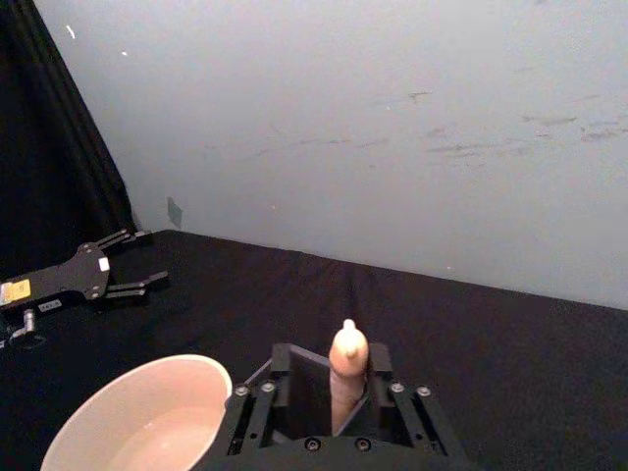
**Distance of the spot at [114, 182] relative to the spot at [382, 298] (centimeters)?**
approximately 78.0 centimeters

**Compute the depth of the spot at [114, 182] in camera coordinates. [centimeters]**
approximately 94.9 centimeters

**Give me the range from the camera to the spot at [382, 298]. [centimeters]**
approximately 46.0 centimeters

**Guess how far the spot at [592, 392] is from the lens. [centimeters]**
approximately 29.0 centimeters

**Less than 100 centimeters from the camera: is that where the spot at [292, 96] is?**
yes

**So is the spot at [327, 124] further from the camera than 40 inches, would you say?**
no

